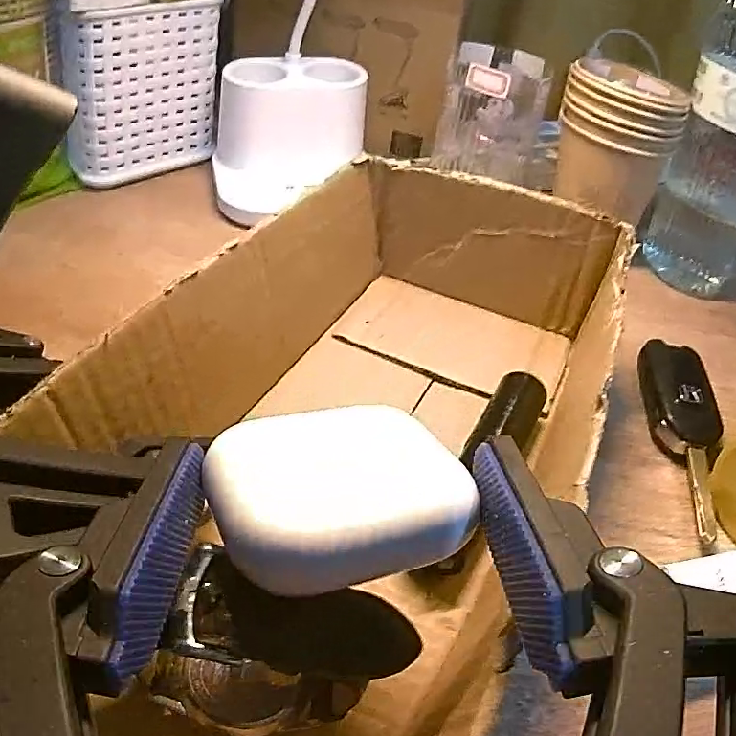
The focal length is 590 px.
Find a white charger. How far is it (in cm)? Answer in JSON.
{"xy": [323, 501], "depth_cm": 9.9}
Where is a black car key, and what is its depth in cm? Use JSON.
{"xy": [673, 381], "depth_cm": 23.6}
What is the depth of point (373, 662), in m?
0.101
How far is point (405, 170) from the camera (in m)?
0.266
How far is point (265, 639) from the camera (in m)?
0.097
